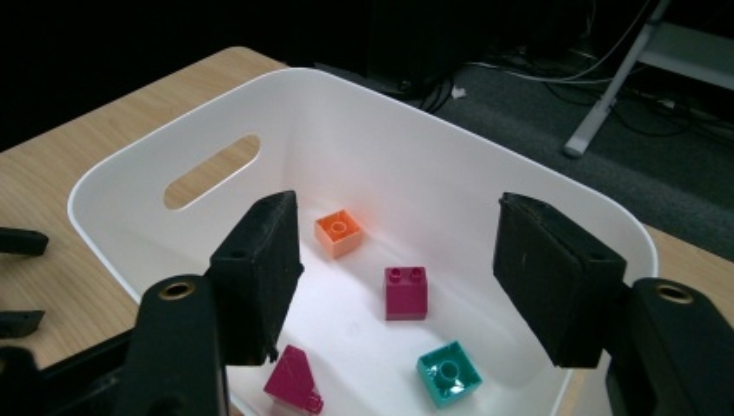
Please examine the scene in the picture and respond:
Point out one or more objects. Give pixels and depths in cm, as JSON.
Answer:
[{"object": "white bin", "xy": [373, 163], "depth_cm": 29.1}]

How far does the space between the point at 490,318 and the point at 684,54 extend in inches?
65.80

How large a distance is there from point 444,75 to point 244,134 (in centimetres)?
165.2

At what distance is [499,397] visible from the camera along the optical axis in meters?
0.262

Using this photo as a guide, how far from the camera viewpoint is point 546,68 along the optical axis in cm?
187.5

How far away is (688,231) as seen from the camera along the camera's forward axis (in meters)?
1.235

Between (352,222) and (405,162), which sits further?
(352,222)

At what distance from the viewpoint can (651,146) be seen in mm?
1513

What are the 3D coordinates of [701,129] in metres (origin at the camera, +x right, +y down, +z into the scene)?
(1.438, -0.336, 1.599)

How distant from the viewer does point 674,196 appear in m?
1.337

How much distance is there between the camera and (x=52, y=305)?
307 mm

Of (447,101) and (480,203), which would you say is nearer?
(480,203)

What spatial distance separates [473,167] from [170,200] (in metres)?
0.305

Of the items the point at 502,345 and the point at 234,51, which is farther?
the point at 234,51

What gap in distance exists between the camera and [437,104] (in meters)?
1.666

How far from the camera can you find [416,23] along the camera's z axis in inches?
56.14

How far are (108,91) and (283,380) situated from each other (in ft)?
3.128

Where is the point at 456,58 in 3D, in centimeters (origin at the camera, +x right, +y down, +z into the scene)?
(41.9, -69.7, 175.0)
